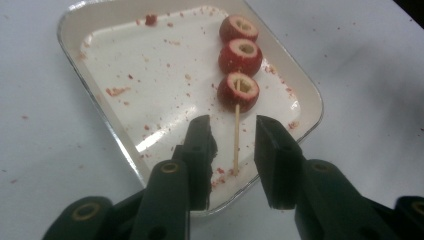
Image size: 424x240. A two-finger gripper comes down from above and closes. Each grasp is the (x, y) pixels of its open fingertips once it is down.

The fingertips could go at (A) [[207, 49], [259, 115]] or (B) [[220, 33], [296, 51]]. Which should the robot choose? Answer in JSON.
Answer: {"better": "A", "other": "blocked"}

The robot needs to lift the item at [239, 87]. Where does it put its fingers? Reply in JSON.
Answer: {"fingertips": [[203, 61], [265, 76]]}

